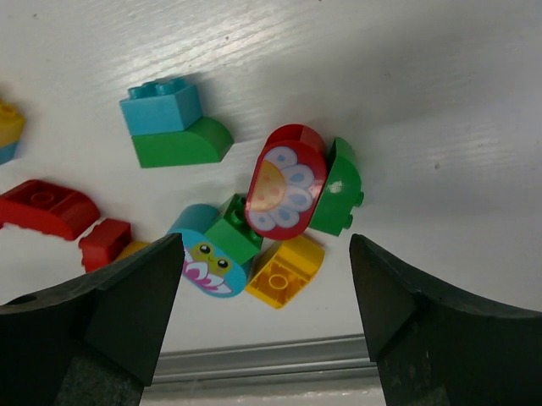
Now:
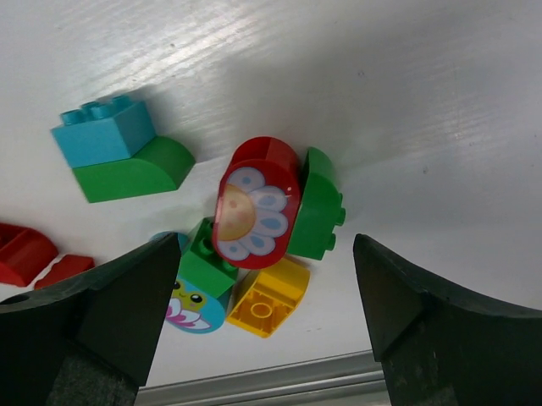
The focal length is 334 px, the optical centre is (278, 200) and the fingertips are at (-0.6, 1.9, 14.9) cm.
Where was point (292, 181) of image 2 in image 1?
[320, 163]
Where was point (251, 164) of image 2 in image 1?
[286, 144]
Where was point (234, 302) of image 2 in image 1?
[253, 273]
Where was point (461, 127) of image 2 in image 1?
[472, 129]
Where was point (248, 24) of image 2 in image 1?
[294, 25]
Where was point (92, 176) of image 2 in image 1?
[149, 144]
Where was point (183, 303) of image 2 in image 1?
[210, 267]
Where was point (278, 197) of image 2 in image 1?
[307, 176]
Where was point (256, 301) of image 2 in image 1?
[274, 273]
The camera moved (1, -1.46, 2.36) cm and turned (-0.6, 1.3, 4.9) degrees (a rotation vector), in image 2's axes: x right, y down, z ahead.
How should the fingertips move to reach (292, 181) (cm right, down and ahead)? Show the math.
Same point in image 1: (320, 163)
Lens distortion: small
With the camera's turn undone = (320, 163) rotated by (0.6, -1.3, -4.9) degrees = (309, 156)
Shift in y = 156 − 181 = -25 px
Pixels from centre = 156 − 200 = -44 px
Depth = (focal length × move down − pixels from centre × move ahead) ÷ shift = (334 × (-1.46) − (-44) × 2.36) ÷ (-25) = (-487.64 − (-103.84)) ÷ (-25) = -383.8 ÷ (-25) = 15.4 cm
Right of the camera = (x − centre x) × depth ÷ focal length = (292 − 278) × 15.4 ÷ 334 = 0.6 cm
Down from the camera = (y − centre y) × depth ÷ focal length = (181 − 200) × 15.4 ÷ 334 = -0.9 cm
From the fingertips = (right, down, depth) − fingertips = (0.6, -0.9, 15.4) − (-0.6, 1.9, 14.9) = (1.2, -2.8, 0.5) cm
Would the fingertips close on that exact spot? no
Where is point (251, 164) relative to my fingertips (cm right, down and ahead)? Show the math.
Same point in image 1: (286, 144)
Lens distortion: small
With the camera's turn undone = (286, 144) rotated by (0.6, -1.3, -4.9) degrees = (273, 140)
Shift in y = 140 − 164 = -24 px
Pixels from centre = 140 − 200 = -60 px
Depth = (focal length × move down − pixels from centre × move ahead) ÷ shift = (334 × (-1.46) − (-60) × 2.36) ÷ (-24) = (-487.64 − (-141.6)) ÷ (-24) = -346.04 ÷ (-24) = 14.4 cm
Right of the camera = (x − centre x) × depth ÷ focal length = (251 − 278) × 14.4 ÷ 334 = -1.2 cm
Down from the camera = (y − centre y) × depth ÷ focal length = (164 − 200) × 14.4 ÷ 334 = -1.6 cm
From the fingertips = (right, down, depth) − fingertips = (-1.2, -1.6, 14.4) − (-0.6, 1.9, 14.9) = (-0.6, -3.5, -0.5) cm
Would the fingertips close on that exact spot? no
